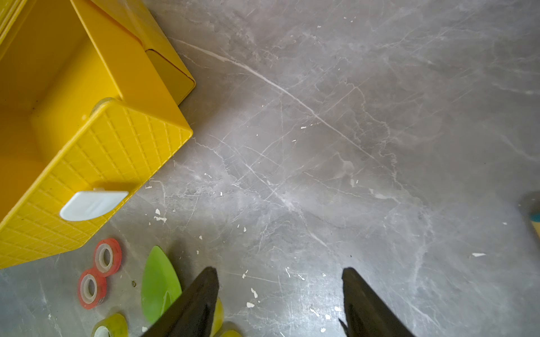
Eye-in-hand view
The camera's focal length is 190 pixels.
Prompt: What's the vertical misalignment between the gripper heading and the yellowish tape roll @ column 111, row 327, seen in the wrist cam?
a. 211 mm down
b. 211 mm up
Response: a. 211 mm down

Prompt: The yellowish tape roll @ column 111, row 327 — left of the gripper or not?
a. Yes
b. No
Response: a. Yes

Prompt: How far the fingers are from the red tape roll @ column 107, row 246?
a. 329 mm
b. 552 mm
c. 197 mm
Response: a. 329 mm

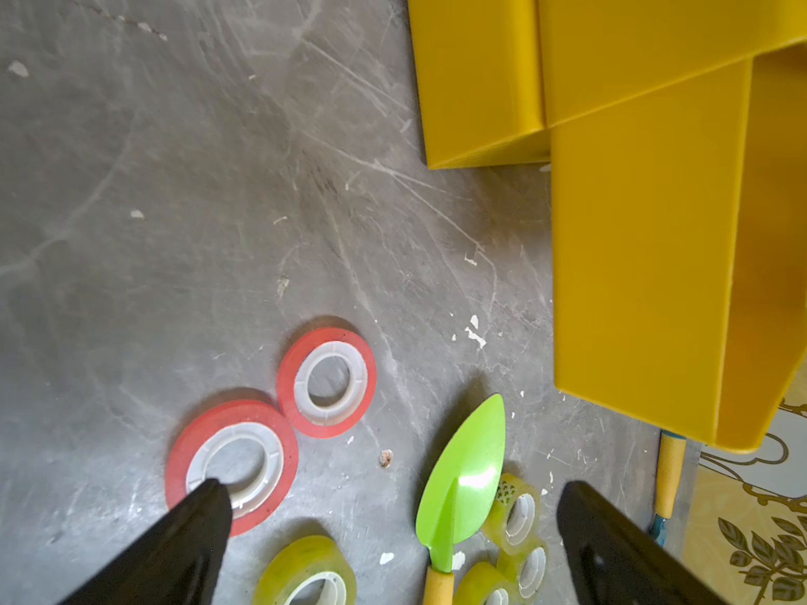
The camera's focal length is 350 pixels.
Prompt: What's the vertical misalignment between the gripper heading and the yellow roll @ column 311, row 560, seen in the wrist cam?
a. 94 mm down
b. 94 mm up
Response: a. 94 mm down

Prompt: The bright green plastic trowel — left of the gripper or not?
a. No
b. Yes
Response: a. No

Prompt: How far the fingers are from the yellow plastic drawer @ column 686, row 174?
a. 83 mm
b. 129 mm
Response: b. 129 mm

